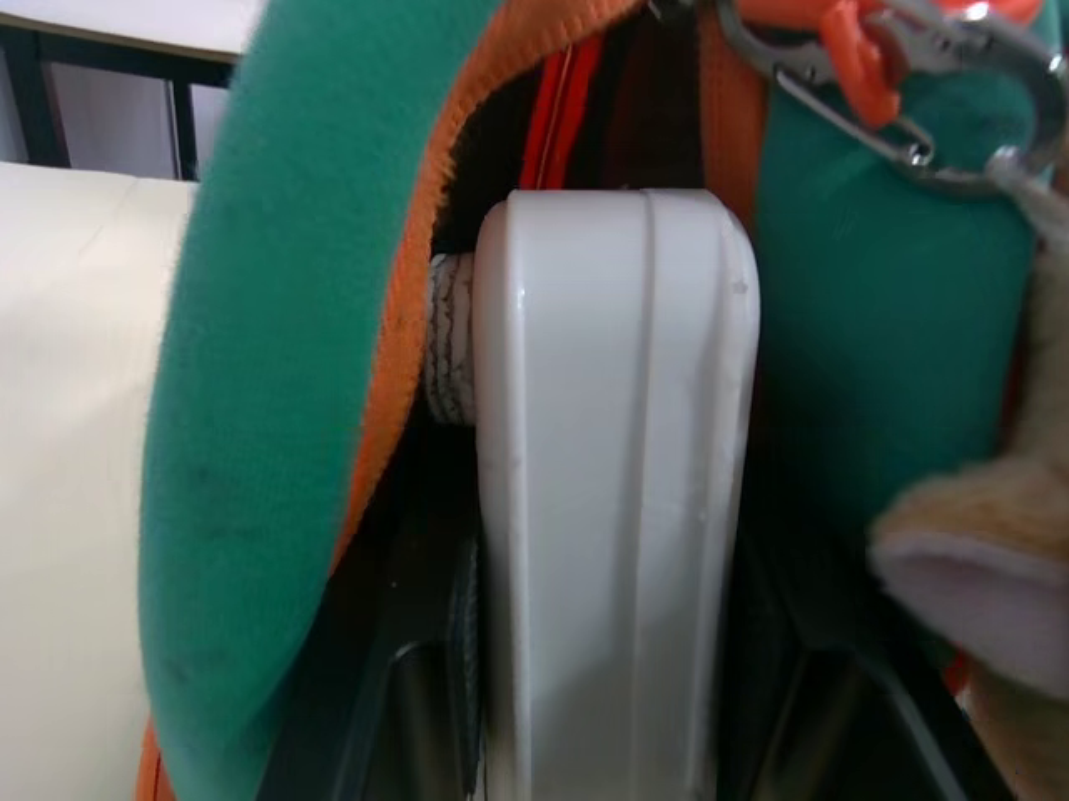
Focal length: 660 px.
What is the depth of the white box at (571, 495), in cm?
6.4
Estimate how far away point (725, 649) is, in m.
0.07
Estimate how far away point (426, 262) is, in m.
0.06
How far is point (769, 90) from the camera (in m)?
0.06
